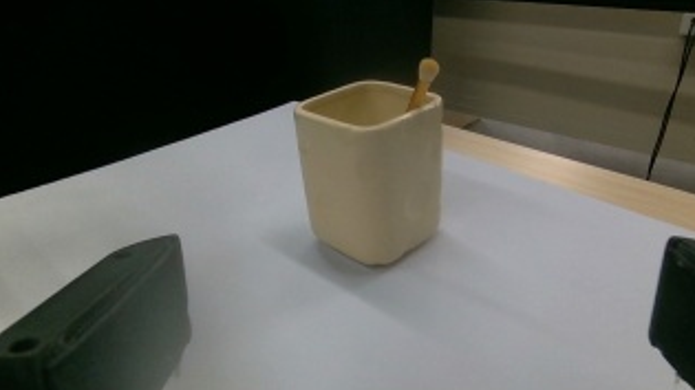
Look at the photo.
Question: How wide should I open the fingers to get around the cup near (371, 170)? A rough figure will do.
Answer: Best guess: 0.10 m.

